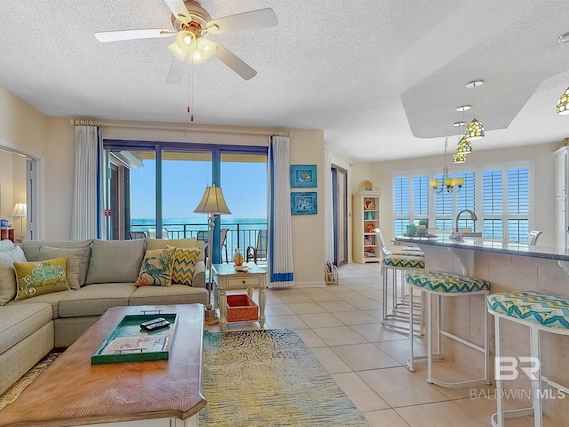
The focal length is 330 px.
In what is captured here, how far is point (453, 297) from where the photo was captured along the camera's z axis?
2.71 m

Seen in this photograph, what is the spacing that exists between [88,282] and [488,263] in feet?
11.8

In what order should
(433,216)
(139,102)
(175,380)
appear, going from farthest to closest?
1. (433,216)
2. (139,102)
3. (175,380)

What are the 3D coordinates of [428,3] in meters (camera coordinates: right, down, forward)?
(0.96, -1.41, 2.24)

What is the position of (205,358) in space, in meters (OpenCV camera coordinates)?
(-0.65, 1.18, 2.70)

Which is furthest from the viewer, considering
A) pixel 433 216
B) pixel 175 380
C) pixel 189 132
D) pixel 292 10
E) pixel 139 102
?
pixel 433 216

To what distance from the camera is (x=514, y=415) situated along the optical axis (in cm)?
193

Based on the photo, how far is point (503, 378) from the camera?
2160 mm

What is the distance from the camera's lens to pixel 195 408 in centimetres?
123

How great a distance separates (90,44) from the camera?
2758 mm

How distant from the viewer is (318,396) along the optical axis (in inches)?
84.2

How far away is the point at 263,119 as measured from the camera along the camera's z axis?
16.4ft

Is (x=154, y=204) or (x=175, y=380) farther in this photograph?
(x=154, y=204)

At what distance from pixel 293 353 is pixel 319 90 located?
2817 millimetres

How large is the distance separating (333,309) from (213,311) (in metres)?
1.48

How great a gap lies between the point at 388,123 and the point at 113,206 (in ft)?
14.8

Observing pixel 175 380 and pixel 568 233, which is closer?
pixel 175 380

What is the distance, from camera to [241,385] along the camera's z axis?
2.27 meters

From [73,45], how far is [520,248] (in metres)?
3.68

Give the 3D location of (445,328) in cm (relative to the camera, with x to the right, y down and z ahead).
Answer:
(135, 96, 280)

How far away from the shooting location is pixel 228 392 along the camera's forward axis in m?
2.18

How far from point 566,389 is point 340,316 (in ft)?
7.50

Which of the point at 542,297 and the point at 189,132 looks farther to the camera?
the point at 189,132
